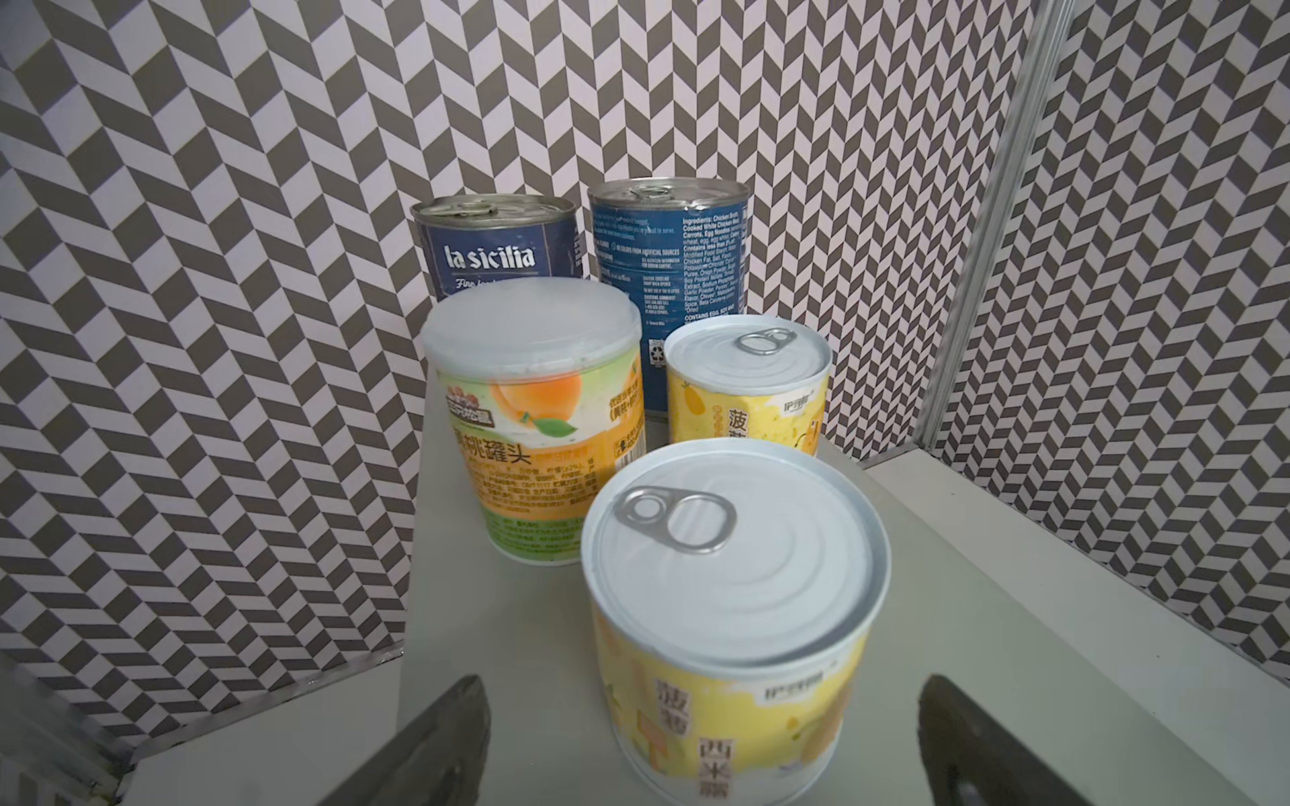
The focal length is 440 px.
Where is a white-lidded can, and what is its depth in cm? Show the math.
Pixel: (750, 367)
Edges: (668, 374), (827, 388)
Size in pixels = sqrt((827 - 668)**2 + (388 - 374)**2) = 160 px
True size ~ 6.5 cm
Distance from the camera = focal length * true size / size in pixels = 440 * 6.5 / 160 = 17.9 cm
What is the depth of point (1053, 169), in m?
0.643
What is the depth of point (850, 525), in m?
0.109
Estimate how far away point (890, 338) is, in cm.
75.5
